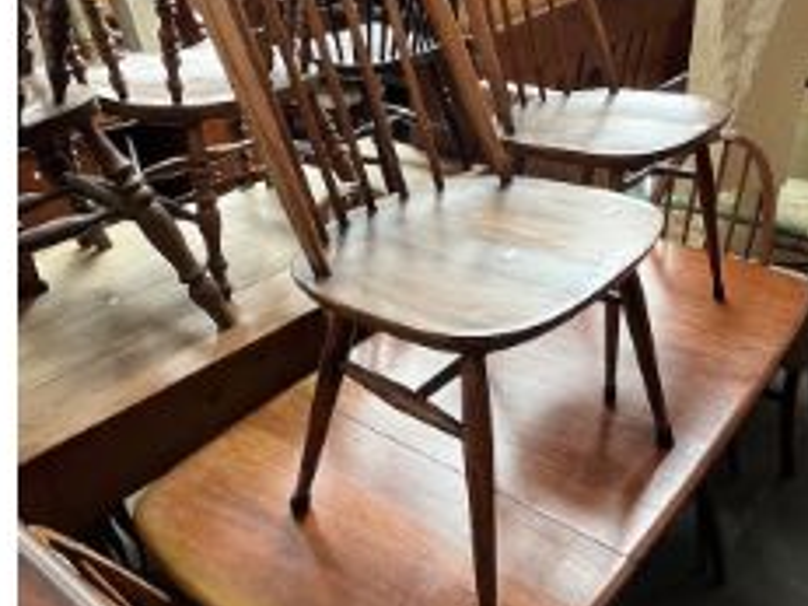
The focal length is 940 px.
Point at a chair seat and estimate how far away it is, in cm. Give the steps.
Pixel: (480, 260)
Edge pixels: (302, 288), (659, 232)
Span in pixels = sqrt((659 - 302)**2 + (288 - 232)**2) = 361 px
True span ~ 42.9 cm
Distance = focal length * true span / span in pixels = 940 * 42.9 / 361 = 111.7 cm
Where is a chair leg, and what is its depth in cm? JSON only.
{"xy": [480, 499], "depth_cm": 99.8}
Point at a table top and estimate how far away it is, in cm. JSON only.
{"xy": [410, 509], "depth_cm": 126.2}
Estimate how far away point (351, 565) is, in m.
1.179
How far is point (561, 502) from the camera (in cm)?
128.2
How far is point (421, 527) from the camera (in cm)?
123.5
